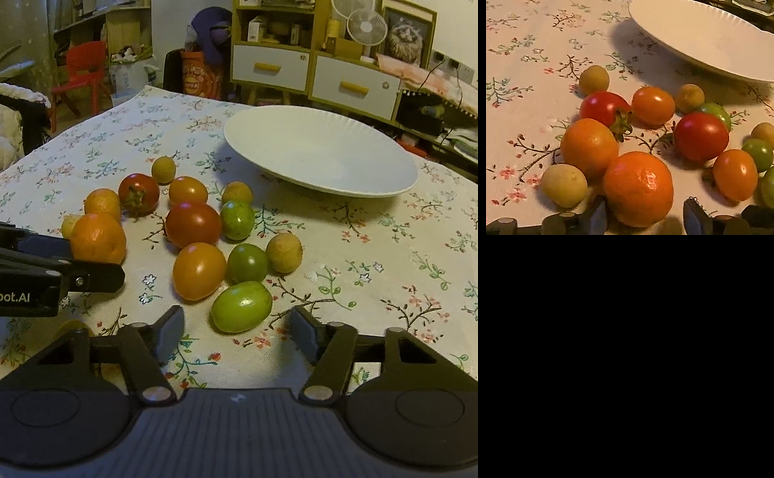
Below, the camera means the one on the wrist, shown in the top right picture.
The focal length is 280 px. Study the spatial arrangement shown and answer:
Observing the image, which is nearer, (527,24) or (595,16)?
(527,24)

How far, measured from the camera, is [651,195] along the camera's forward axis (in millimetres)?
137

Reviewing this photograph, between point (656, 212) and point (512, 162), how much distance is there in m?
0.10

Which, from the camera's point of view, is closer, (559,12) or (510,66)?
(510,66)

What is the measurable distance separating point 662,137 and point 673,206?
6.2cm

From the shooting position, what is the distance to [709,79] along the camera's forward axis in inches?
11.67

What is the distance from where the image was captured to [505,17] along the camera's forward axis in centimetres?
32.5

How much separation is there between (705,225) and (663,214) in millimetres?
43

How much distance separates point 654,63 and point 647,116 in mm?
99

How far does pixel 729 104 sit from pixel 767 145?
0.07 metres

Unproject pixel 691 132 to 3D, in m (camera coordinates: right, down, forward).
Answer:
(0.042, 0.010, 0.191)

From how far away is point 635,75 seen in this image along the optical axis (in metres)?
0.28

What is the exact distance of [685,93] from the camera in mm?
241

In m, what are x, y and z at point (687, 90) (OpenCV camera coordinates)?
(0.050, -0.024, 0.242)

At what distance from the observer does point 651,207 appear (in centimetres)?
13.7

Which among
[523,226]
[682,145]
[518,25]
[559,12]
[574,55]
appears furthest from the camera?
[559,12]

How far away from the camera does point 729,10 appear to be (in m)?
1.23

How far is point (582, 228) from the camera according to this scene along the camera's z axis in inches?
4.04

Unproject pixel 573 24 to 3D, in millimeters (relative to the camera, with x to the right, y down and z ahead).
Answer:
(-72, -118, 340)

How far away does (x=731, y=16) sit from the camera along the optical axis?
38.8cm

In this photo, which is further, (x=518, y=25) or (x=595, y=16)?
(x=595, y=16)

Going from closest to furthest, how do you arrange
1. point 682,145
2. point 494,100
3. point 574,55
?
1. point 682,145
2. point 494,100
3. point 574,55

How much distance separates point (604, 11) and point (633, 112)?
0.23 metres
